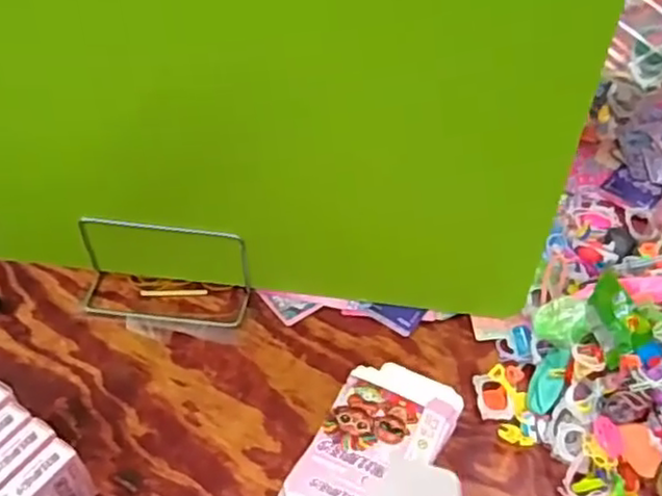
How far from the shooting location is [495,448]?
55.9 cm

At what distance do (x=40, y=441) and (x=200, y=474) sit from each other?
0.399ft

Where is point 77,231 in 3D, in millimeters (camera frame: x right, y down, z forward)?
(-231, -13, 660)

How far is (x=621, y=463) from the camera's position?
0.539 m

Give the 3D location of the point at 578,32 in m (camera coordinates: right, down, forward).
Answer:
(0.170, -0.146, 0.487)

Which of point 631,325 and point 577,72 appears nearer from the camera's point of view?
point 577,72

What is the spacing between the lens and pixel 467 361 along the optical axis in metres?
0.629

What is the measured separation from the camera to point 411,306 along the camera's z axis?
66.5cm

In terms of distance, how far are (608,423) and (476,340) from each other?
145 mm

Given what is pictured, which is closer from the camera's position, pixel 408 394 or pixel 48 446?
pixel 48 446

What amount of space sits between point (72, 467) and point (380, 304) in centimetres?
30.8

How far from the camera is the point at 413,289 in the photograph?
663 mm

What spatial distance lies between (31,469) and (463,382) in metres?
0.349

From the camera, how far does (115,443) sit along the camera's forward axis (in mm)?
567

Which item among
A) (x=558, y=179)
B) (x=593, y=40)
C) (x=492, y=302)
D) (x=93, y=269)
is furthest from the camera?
(x=93, y=269)

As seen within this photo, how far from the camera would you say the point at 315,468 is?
498mm

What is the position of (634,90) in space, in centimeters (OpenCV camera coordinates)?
(32.5, -16.6, 75.0)

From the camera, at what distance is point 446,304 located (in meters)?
0.655

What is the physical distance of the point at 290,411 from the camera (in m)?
0.586

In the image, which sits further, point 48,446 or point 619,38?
point 619,38

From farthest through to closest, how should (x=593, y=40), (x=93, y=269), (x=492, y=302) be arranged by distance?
(x=93, y=269)
(x=492, y=302)
(x=593, y=40)

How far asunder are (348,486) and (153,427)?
184mm

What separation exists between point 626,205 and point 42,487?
0.649m
